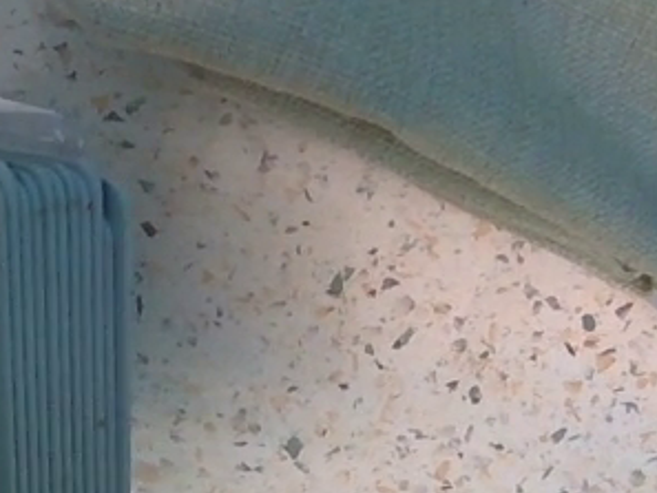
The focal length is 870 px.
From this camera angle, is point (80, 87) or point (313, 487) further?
point (313, 487)

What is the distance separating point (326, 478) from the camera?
6.43 inches

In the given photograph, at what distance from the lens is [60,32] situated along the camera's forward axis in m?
0.137

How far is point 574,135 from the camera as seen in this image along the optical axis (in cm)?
12.5

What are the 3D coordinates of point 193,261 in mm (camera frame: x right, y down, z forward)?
(-24, 3, 150)

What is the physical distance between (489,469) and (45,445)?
110 mm

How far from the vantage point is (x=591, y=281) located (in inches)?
6.55

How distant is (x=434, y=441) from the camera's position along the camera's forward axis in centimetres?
16.6

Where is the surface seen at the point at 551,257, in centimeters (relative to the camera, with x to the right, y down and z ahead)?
(4.0, 0.2, 16.4)

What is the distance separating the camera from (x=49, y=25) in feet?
0.449

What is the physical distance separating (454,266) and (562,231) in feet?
0.104

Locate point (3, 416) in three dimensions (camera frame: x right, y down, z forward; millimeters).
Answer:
(-30, 16, 77)

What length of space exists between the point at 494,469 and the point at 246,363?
0.053 metres

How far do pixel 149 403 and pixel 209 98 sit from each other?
0.055m

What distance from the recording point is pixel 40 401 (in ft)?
0.256

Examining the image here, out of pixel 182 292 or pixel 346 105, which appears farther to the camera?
pixel 182 292

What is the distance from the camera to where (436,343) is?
6.39 inches

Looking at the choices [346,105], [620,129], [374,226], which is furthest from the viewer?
[374,226]

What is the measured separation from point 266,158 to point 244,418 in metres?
0.048

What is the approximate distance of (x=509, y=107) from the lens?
115mm

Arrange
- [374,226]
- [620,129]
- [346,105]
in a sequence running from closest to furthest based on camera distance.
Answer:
1. [346,105]
2. [620,129]
3. [374,226]

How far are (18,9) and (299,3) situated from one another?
5.9cm

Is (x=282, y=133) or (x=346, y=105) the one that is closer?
(x=346, y=105)
